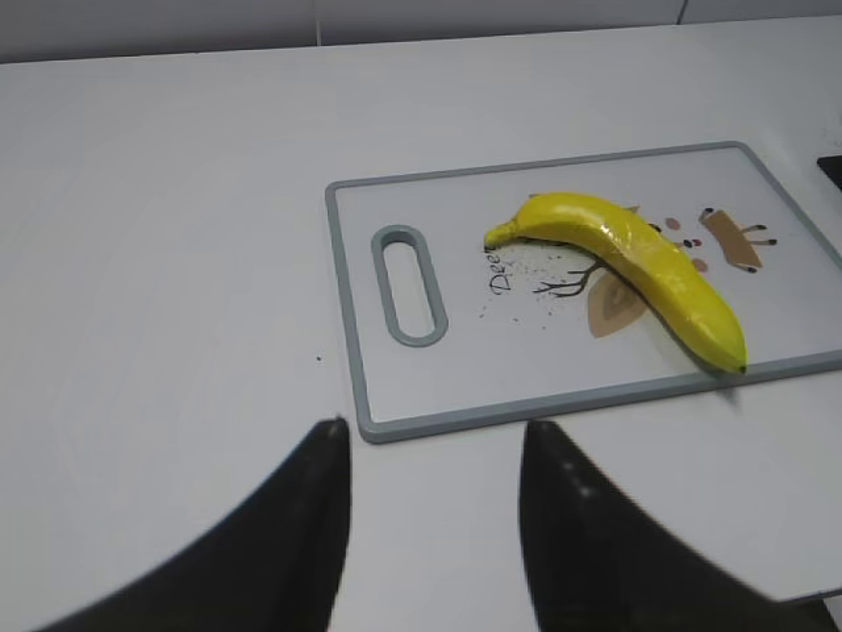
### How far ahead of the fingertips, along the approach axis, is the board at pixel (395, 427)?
The board at pixel (395, 427) is 21.7 cm ahead.

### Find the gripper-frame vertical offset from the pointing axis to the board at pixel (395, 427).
It's 12.5 cm down.

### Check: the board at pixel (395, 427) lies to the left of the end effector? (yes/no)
Yes.

